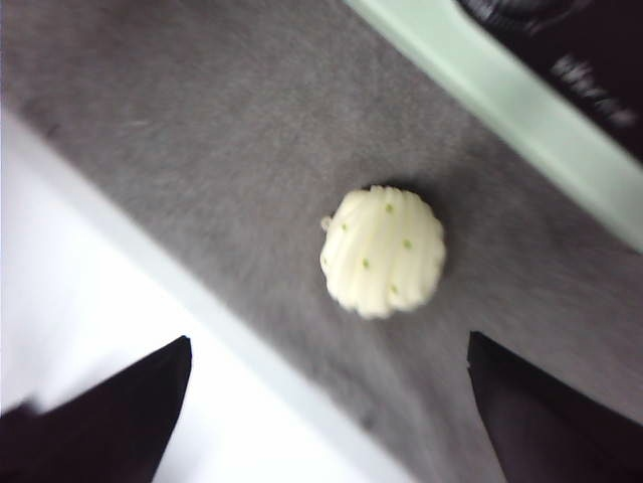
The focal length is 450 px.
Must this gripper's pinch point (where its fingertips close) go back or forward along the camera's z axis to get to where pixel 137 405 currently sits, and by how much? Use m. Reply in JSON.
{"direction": "back", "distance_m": 0.030}

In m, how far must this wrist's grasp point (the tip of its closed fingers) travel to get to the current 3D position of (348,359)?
0.109

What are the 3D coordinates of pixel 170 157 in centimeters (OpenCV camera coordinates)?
(-8.1, -4.2, 23.0)

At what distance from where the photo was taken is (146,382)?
0.317 feet

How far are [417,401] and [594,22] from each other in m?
0.173

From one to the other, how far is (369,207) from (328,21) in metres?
0.090

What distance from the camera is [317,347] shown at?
22.9 centimetres

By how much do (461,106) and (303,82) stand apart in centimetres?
7.4

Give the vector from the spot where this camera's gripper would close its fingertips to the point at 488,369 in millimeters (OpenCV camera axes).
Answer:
(36, 1, -16)

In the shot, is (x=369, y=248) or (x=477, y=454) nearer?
(x=369, y=248)

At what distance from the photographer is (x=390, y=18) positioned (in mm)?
156

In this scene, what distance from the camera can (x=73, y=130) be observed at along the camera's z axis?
23.8cm

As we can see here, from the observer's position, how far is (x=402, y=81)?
207 mm

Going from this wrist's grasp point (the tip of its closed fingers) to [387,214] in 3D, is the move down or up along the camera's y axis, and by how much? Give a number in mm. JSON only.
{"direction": "up", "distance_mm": 40}

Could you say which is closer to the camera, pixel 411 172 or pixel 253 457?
pixel 411 172

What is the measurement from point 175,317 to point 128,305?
0.028 metres

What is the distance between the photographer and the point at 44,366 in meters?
0.259

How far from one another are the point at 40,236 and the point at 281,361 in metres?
0.149

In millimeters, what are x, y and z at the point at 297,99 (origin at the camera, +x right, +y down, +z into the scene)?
(-15, -67, 215)

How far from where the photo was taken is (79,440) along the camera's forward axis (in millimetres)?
76

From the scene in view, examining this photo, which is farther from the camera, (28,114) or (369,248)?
(28,114)

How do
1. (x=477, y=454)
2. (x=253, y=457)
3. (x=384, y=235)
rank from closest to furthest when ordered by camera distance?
(x=384, y=235) < (x=477, y=454) < (x=253, y=457)

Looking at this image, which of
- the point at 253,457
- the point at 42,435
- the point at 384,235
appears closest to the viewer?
the point at 42,435

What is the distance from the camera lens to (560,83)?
146 millimetres

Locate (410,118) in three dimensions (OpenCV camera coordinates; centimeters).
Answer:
(3.7, -5.6, 20.8)

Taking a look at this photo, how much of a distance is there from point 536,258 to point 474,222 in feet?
0.102

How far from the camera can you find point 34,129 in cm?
24.3
